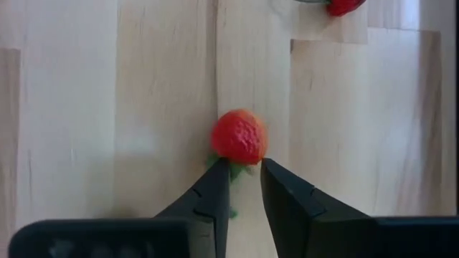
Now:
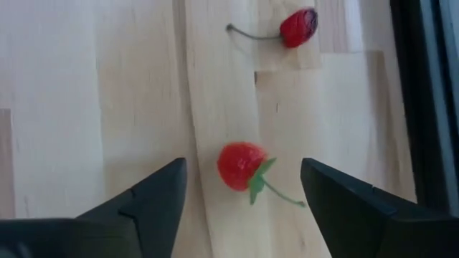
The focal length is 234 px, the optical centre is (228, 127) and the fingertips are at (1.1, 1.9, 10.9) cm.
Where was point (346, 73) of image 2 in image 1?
[394, 53]
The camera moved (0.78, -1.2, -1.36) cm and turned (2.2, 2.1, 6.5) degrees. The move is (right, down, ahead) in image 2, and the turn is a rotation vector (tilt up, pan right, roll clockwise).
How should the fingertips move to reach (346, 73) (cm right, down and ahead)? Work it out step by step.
Same point in image 1: (394, 53)
Lens distortion: small
With the camera's turn undone = (394, 53) rotated by (-2.2, -2.1, -6.5) degrees = (371, 47)
Disparity in y = 47 − 73 = -26 px
Pixels from centre = 47 − 127 = -80 px
Depth = (focal length × move down − pixels from centre × move ahead) / disparity = (234 × (-1.2) − (-80) × (-1.36)) / (-26) = (-280.8 − 108.8) / (-26) = -389.6 / (-26) = 15.0 cm
Right of the camera = (x − centre x) × depth / focal length = (346 − 228) × 15.0 / 234 = 7.6 cm
Down from the camera = (y − centre y) × depth / focal length = (73 − 127) × 15.0 / 234 = -3.5 cm
Offset = (right, down, depth) − fingertips = (7.6, -3.5, 15.0) − (1.1, 1.9, 10.9) = (6.5, -5.4, 4.1) cm
Between the fingers? no
